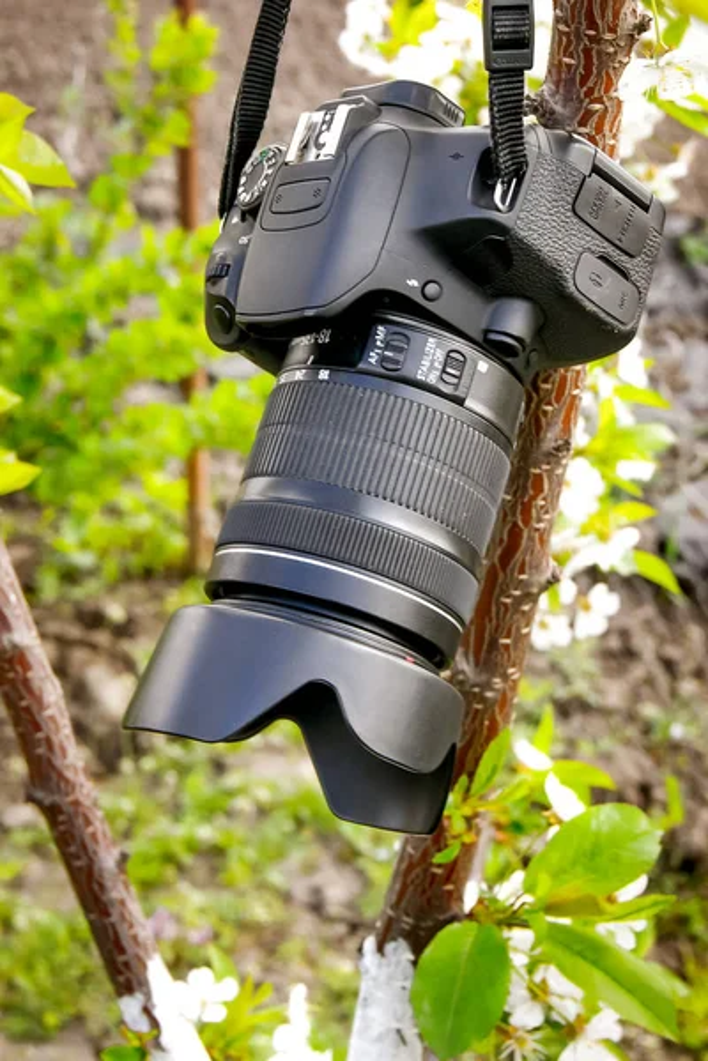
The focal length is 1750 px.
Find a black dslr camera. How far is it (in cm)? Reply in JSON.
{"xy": [388, 421], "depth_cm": 50.4}
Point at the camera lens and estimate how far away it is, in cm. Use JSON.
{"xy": [351, 570], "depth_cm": 49.1}
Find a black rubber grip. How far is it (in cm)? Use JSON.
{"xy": [383, 451], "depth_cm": 50.1}
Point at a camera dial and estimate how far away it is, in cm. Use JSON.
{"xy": [257, 175], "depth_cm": 54.5}
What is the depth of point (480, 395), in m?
0.51
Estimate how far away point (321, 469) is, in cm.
50.4
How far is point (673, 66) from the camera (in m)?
0.51
